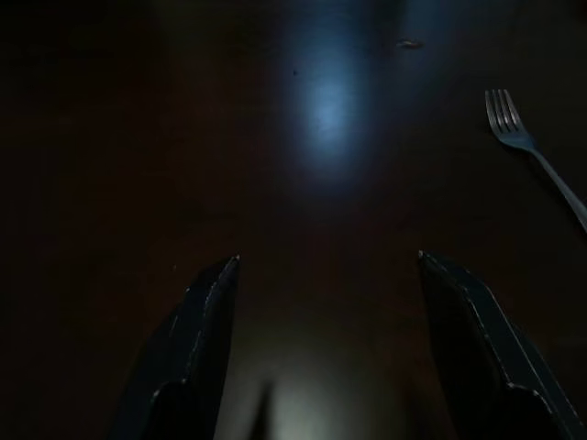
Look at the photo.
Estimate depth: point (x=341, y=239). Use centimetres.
~20.5 cm

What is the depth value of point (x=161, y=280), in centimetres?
~19.3 cm

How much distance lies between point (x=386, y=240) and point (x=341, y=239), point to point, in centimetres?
~2.4 cm

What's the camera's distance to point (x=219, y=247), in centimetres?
~20.6 cm

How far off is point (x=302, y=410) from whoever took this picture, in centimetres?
~14.6 cm

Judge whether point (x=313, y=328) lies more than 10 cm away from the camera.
yes

